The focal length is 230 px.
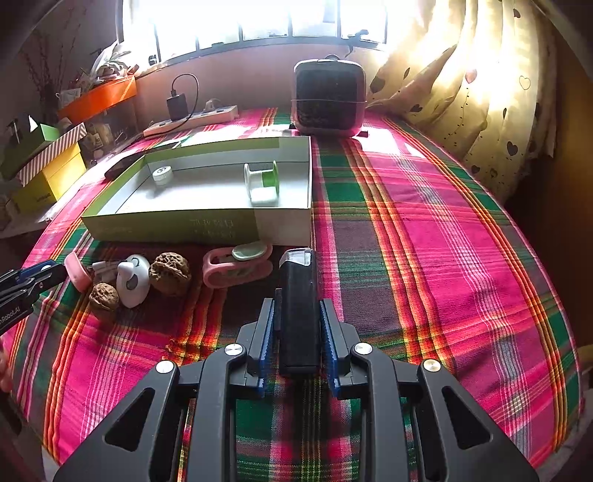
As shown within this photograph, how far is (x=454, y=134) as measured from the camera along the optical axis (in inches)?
20.92

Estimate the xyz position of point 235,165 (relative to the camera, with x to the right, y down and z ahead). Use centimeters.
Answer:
(-7.6, -10.7, 27.3)

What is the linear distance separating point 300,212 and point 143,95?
2.592 feet

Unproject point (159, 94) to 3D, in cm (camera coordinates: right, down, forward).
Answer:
(-44.0, -49.9, 51.4)

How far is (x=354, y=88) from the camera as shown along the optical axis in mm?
272

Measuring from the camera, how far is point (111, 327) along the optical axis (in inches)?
4.86

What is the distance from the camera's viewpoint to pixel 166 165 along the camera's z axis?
0.274m

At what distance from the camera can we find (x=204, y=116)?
445 millimetres

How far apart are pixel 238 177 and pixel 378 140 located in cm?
25.2

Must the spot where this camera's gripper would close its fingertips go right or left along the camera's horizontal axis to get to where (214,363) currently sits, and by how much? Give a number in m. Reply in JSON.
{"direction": "left", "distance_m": 0.030}

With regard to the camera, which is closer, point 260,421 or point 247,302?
point 260,421

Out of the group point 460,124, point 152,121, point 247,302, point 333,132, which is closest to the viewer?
point 247,302

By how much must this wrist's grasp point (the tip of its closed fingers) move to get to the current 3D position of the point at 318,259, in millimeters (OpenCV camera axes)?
(16, -28, 37)

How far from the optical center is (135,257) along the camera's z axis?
0.472ft

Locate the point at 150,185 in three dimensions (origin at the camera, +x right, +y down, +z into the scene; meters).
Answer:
(-0.198, -0.087, 0.259)

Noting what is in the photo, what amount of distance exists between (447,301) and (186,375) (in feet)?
0.534

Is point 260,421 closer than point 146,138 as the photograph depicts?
Yes

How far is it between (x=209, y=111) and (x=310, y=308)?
0.566 meters

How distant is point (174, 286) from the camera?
13.1 cm

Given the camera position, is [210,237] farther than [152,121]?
No

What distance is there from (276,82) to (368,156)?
441 mm

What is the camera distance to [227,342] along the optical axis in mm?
123

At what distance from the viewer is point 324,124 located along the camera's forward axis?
323 millimetres

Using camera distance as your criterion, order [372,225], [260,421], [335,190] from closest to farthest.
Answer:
[260,421] < [372,225] < [335,190]

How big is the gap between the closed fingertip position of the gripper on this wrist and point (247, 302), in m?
0.035

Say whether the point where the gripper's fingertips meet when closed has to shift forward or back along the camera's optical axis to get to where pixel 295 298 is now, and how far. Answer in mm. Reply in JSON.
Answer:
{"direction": "back", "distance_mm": 23}

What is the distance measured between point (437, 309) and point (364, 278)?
0.193 feet
